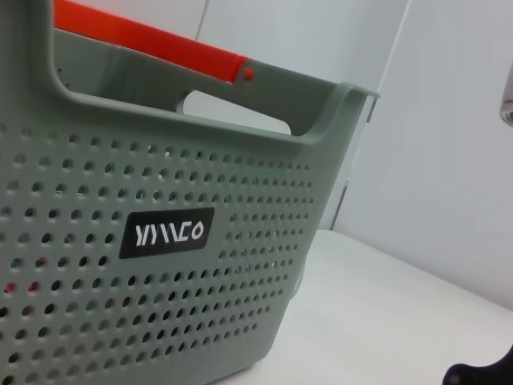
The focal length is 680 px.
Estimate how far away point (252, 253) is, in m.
0.38
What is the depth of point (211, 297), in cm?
35.9
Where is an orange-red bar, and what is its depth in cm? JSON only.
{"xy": [80, 19], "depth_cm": 53.2}
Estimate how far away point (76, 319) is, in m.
0.29
